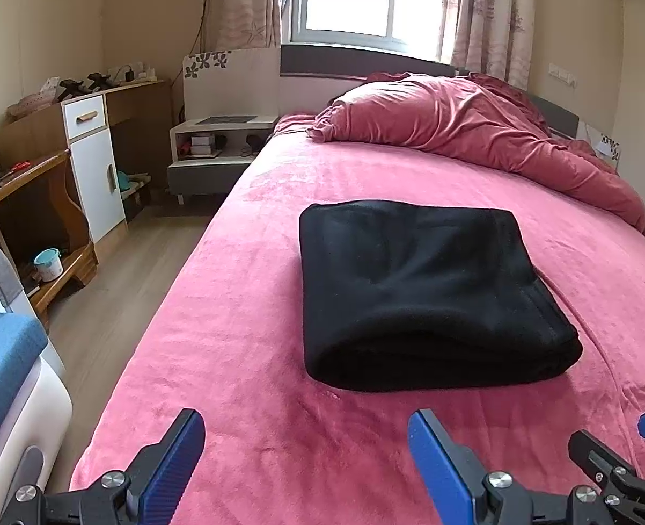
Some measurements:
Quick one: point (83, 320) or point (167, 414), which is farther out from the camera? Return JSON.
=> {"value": "point (83, 320)"}
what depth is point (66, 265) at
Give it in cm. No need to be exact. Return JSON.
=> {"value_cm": 100}
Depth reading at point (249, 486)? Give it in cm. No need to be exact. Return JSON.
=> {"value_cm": 18}
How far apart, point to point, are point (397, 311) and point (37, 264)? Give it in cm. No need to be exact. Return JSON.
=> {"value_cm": 125}
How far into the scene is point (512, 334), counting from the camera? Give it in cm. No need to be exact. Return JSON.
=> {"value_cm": 25}
